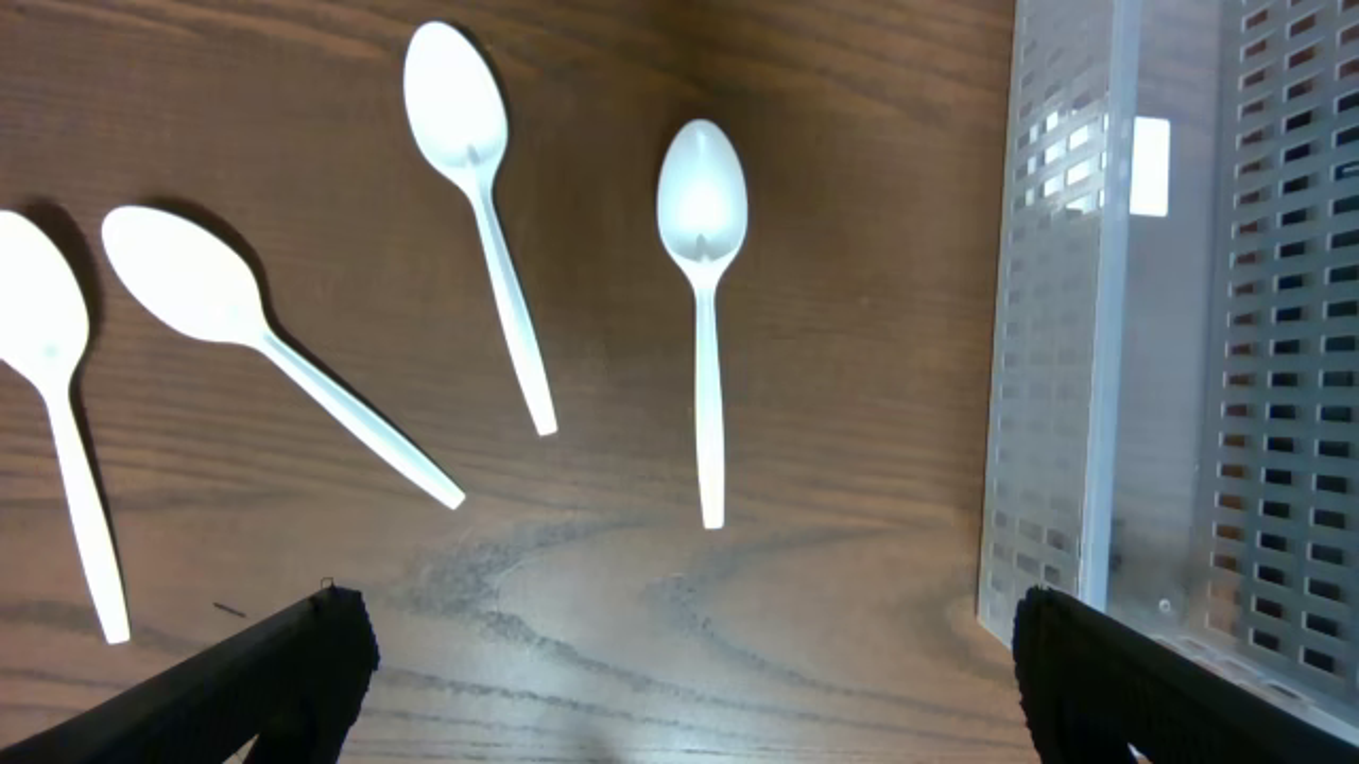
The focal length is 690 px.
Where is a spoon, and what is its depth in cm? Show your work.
Pixel: (701, 194)
Opposite edges: (701, 119), (701, 508)
Apparent span = 508 - 119 = 389 px
Actual span: about 16.3 cm
Depth = focal length * actual span / apparent span = 690 * 16.3 / 389 = 28.9 cm
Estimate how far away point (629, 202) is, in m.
0.29
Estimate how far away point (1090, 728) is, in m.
0.08
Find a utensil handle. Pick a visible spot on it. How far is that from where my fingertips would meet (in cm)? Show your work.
Where the fingertips would meet: pixel (677, 627), depth: about 9.5 cm
Utensil handle: pixel (362, 421), depth: about 28.0 cm
Ahead = object depth - fingertip depth = 28.0 - 9.5 = 18.5 cm
Right of the fingertips: about -13.1 cm
Down from the fingertips: about -1.8 cm
Distance = sqrt(ahead^2 + right^2 + down^2) = sqrt(18.5^2 + (-13.1)^2 + (-1.8)^2) = 22.7 cm
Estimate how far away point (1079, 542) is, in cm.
23.7
